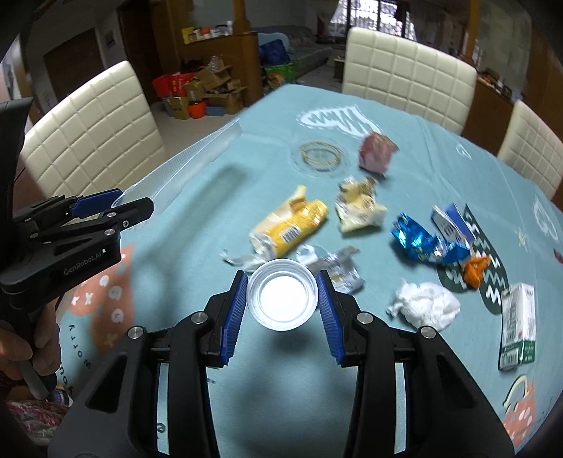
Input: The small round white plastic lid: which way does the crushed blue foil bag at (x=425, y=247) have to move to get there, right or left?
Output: Left.
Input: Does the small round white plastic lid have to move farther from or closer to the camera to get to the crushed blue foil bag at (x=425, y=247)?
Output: Farther.
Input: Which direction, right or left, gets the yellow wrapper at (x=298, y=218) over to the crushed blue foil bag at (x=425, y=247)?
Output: Right.
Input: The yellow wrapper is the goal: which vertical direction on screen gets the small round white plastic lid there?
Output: Up.
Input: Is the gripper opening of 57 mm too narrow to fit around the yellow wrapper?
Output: No.
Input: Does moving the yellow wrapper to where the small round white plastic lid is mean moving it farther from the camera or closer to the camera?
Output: Closer.
